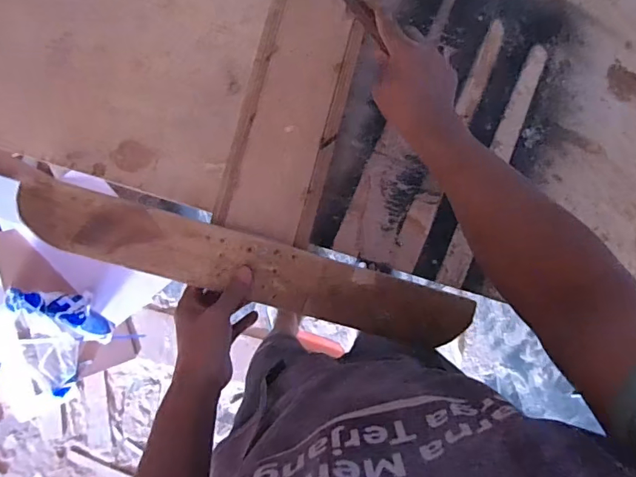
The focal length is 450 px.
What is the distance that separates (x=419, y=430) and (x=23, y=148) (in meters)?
0.546

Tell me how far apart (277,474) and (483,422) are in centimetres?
14.5

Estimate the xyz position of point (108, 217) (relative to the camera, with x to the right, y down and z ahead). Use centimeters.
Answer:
(-24.1, -2.6, 54.0)

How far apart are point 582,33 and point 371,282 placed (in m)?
0.483

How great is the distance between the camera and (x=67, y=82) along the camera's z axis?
57.7 cm

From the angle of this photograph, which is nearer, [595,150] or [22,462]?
[595,150]

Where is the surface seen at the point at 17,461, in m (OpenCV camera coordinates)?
(-0.863, 0.639, 1.389)

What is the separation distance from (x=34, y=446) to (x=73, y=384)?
24.4 cm

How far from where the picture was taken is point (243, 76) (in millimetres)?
597

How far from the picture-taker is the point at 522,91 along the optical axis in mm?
627

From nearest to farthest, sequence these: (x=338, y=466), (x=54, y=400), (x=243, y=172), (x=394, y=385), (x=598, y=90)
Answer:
(x=338, y=466) < (x=394, y=385) < (x=243, y=172) < (x=598, y=90) < (x=54, y=400)

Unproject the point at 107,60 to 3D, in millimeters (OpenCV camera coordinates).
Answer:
(-266, -227, 583)

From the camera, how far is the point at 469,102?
623 mm

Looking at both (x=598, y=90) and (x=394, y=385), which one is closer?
(x=394, y=385)

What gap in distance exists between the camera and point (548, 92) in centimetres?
63.2

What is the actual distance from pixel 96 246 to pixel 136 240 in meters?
0.044

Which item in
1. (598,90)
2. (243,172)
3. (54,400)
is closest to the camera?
(243,172)

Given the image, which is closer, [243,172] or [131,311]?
[243,172]

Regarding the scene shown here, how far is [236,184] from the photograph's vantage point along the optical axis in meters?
0.565

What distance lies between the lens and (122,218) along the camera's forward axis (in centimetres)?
54.3

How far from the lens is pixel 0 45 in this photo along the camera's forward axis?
1.873 feet

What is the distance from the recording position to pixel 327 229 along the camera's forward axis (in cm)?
61.3

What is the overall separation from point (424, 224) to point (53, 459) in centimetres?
135.3
